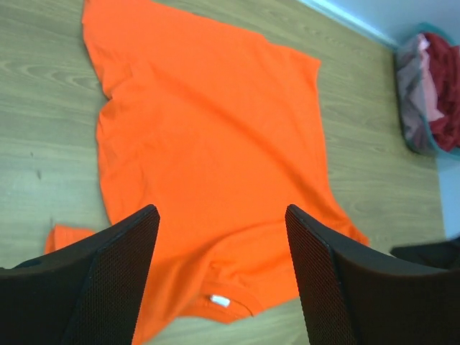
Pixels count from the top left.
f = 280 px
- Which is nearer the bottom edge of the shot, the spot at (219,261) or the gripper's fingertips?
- the spot at (219,261)
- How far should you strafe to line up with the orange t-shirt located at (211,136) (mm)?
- 26 mm to the left
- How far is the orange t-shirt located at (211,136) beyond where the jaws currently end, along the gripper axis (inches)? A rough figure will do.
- ~10 in
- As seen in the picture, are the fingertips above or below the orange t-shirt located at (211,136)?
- below
